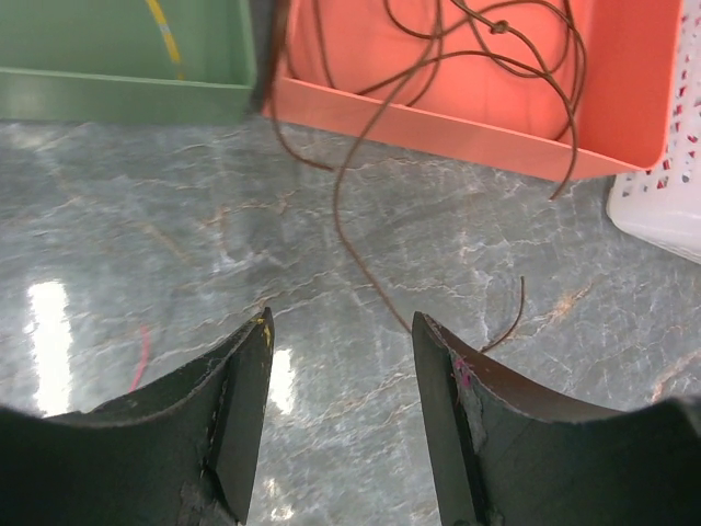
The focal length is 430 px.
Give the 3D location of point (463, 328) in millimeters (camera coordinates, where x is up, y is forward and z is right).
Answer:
(-38, 253, 68)

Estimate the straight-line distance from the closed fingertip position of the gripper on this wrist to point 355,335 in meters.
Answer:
0.084

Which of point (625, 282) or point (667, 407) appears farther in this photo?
point (625, 282)

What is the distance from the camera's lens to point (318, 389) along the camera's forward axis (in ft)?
0.741

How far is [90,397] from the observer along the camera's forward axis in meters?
0.192

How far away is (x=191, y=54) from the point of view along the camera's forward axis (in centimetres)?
19.5

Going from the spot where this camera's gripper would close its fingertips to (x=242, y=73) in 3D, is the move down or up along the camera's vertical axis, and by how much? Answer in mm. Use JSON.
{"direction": "up", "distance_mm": 91}

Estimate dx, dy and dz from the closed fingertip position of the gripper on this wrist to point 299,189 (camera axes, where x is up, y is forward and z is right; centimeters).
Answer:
(5.9, 6.8, -2.3)

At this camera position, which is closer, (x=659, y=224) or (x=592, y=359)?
(x=659, y=224)

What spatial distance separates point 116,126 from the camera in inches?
7.45

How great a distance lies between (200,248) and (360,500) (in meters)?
0.163

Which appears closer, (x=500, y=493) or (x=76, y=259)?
(x=500, y=493)

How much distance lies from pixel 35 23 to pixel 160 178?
0.077 m

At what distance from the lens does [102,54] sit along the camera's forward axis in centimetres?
18.5

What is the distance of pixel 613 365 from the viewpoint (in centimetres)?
29.3

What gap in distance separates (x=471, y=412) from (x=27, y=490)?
68 mm

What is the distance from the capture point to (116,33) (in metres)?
0.186

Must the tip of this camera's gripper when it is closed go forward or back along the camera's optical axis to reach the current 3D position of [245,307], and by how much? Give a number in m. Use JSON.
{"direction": "forward", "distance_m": 0.063}

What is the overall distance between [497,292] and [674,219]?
0.097 meters

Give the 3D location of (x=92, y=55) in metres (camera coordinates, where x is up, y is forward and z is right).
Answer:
(0.091, 0.184, -0.111)

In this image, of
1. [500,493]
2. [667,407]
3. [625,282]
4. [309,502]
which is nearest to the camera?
[667,407]

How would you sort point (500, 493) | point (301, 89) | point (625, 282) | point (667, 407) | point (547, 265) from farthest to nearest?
point (625, 282) → point (547, 265) → point (301, 89) → point (500, 493) → point (667, 407)

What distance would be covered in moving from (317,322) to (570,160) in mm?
152

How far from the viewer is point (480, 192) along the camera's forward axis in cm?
25.1

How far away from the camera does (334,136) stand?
222 millimetres

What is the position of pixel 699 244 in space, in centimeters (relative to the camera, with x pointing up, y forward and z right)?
(1.0, 21.7, 18.0)

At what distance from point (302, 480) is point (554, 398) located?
185 millimetres
